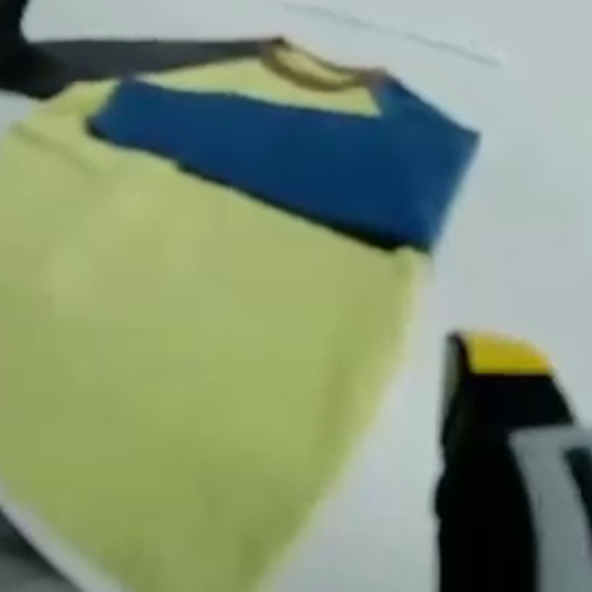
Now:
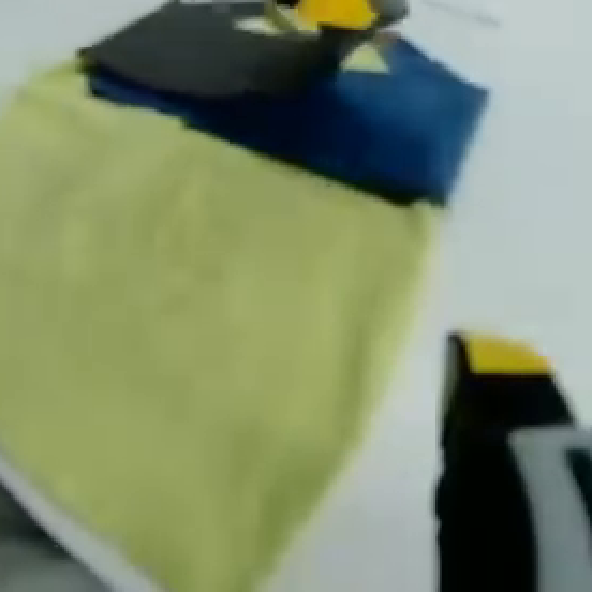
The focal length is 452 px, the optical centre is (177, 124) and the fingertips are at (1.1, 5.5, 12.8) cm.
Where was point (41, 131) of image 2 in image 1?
[40, 167]
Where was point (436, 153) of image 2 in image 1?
[424, 197]
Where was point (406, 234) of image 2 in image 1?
[391, 279]
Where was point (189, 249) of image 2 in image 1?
[180, 286]
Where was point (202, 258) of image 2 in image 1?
[192, 295]
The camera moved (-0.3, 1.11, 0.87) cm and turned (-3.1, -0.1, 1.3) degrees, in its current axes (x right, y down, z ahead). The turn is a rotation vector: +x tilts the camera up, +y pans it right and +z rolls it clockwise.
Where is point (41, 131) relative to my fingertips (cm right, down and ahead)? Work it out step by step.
Same point in image 1: (40, 167)
Lens distortion: small
Corrected for the turn = (40, 167) rotated by (3.1, 0.1, -1.3) degrees = (42, 145)
Parallax in y = 145 − 131 = 14 px
Pixels from centre = 145 − 124 = 21 px
Depth = (focal length × move down − pixels from centre × move ahead) / parallax = (452 × 1.11 − 21 × 0.87) / 14 = (501.72 − 18.27) / 14 = 483.45 / 14 = 34.5 cm
Right of the camera ≈ -10.7 cm
Down from the camera ≈ 0.6 cm
Offset = (right, down, depth) − fingertips = (-10.7, 0.6, 34.5) − (1.1, 5.5, 12.8) = (-11.8, -4.9, 21.7) cm
If I closed now, would that point be between the fingertips? no
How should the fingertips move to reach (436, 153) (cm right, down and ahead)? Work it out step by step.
Same point in image 1: (424, 197)
Lens distortion: too large to triangulate
Depth ≈ 26.0 cm
Right of the camera ≈ 16.9 cm
Down from the camera ≈ 1.9 cm
Offset = (right, down, depth) − fingertips = (16.9, 1.9, 26.0) − (1.1, 5.5, 12.8) = (15.8, -3.6, 13.2) cm
If I closed now, would that point be between the fingertips? no
